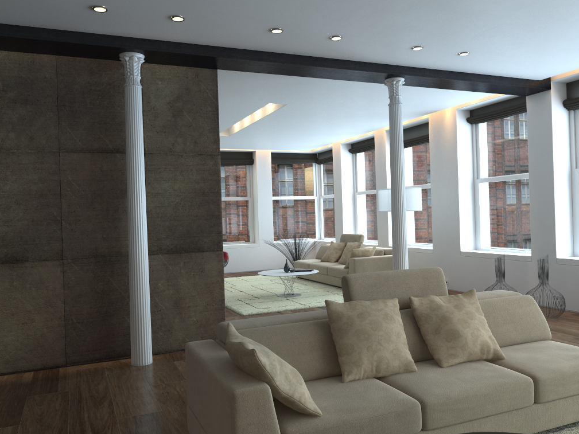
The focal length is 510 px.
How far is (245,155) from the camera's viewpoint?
1285 centimetres

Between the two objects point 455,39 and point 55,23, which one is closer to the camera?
point 55,23

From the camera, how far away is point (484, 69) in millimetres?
6008

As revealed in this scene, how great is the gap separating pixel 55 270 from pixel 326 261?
644 cm

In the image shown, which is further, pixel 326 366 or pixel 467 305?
pixel 467 305

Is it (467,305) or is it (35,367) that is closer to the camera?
(467,305)

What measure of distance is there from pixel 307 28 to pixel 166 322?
312 centimetres

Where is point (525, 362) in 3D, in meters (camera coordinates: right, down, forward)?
(1.46, 0.90, 3.14)

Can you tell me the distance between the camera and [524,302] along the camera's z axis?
373 centimetres

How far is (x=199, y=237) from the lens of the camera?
17.2ft

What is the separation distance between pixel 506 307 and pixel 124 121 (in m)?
3.78

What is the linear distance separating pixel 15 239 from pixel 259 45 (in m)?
2.88

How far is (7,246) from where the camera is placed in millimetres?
4559

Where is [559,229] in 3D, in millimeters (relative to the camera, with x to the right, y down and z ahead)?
(3567, 159, 6711)

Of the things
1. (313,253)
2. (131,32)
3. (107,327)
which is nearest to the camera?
(131,32)

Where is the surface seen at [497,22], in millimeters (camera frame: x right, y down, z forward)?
(1842, -1725, 4496)

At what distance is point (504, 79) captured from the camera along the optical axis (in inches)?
250

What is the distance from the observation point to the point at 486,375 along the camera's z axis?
2923mm

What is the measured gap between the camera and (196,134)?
5.25 meters

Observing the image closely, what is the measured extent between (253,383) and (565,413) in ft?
6.45

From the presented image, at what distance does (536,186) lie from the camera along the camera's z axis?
6927 mm

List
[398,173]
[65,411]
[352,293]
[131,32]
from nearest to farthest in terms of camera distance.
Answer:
[352,293]
[65,411]
[131,32]
[398,173]

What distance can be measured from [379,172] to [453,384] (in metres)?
7.93
